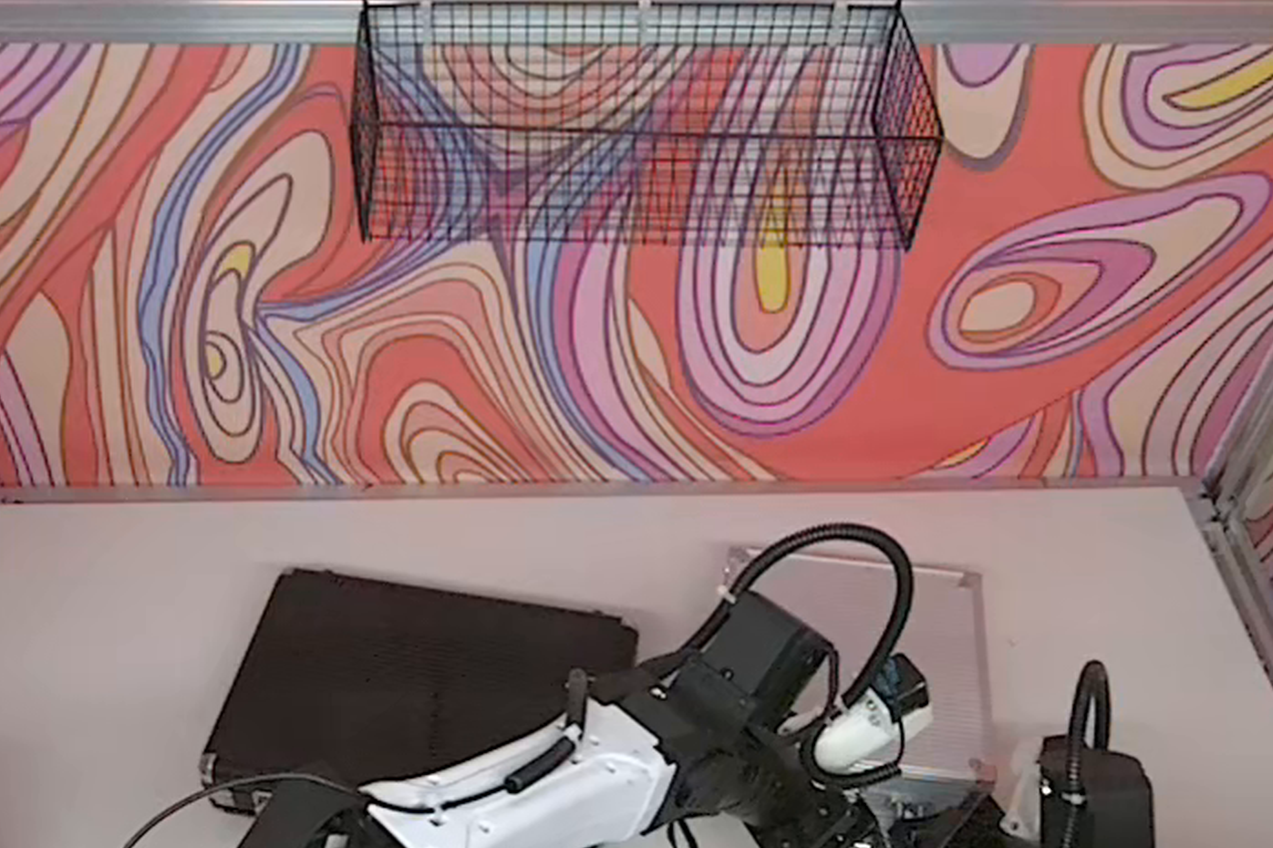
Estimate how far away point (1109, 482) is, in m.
1.26
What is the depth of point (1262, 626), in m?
1.17
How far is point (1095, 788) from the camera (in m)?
0.76
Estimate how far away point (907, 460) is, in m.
1.25
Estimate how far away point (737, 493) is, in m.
1.26
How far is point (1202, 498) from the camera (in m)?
1.26
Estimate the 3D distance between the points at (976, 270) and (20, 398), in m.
0.82
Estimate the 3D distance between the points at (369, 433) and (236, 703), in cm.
31.9
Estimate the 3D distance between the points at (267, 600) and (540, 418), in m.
0.31
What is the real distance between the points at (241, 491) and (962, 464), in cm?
67.5
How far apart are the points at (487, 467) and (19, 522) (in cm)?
43.4
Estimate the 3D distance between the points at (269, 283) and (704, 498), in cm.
44.1
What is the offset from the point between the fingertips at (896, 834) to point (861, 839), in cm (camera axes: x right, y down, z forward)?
-6.2, -2.1, -15.2
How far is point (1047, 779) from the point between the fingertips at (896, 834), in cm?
20.3
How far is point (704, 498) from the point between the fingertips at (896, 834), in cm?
40.0
